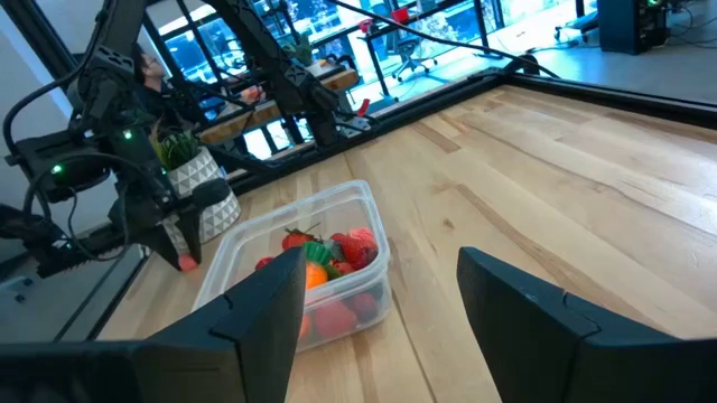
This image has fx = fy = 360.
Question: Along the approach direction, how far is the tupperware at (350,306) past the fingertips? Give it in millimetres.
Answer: 152

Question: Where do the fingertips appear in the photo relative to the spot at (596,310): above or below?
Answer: above

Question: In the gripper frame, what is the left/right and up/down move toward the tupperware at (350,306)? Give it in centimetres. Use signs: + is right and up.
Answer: -1.6, -12.8

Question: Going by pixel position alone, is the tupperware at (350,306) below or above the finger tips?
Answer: below

